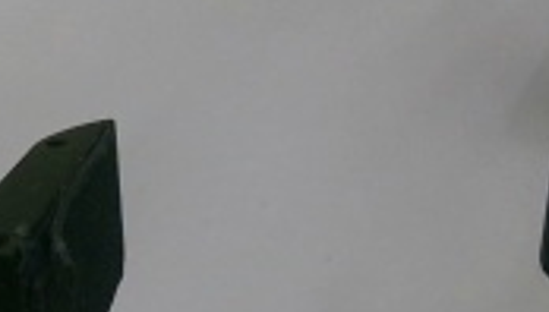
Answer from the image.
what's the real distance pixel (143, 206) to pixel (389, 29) 0.164 metres
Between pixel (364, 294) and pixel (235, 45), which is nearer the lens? pixel (364, 294)
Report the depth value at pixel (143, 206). 0.266 metres
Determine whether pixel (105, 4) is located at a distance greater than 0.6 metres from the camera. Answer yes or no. no
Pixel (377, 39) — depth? 0.348 metres
